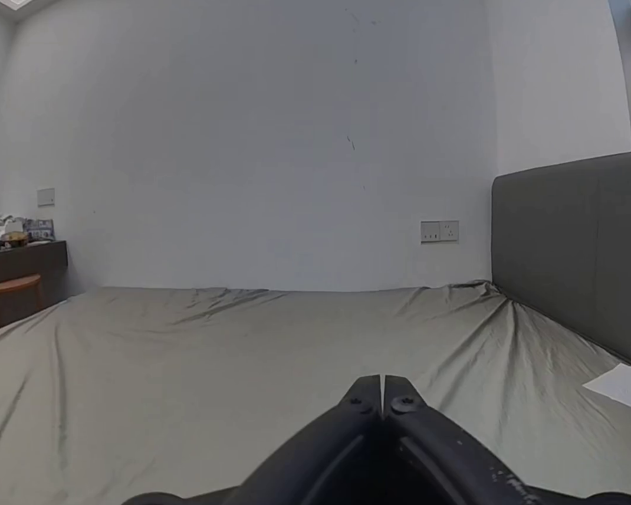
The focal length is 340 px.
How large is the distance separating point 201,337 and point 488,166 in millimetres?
1365

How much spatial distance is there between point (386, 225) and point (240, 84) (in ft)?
3.104

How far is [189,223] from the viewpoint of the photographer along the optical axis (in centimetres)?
153.1

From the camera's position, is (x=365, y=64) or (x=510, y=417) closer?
(x=510, y=417)

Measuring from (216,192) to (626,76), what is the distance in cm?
158.7

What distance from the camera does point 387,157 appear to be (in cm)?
140.3

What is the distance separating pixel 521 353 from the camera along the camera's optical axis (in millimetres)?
705

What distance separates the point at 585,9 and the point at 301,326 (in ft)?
4.388

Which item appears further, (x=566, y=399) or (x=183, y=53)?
(x=183, y=53)

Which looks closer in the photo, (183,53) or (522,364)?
(522,364)

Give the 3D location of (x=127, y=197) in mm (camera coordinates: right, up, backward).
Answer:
(-973, 256, -1551)

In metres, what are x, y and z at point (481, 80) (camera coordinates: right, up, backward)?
(0.755, 0.821, -1.303)

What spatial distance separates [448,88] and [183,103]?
126.6 centimetres

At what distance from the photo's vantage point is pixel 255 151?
145.8cm

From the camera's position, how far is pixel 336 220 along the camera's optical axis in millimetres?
1460

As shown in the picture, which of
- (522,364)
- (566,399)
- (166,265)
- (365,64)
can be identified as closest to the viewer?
(566,399)

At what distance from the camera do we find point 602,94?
0.599 m

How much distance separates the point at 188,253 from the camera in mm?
1549

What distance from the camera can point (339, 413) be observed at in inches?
3.32

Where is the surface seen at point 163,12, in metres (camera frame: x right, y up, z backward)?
(-0.900, 1.246, -1.410)

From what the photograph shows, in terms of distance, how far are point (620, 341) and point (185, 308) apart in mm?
1415

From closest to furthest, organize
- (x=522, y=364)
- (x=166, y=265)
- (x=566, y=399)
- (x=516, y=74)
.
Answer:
(x=566, y=399)
(x=522, y=364)
(x=516, y=74)
(x=166, y=265)

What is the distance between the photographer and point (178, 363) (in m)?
0.810
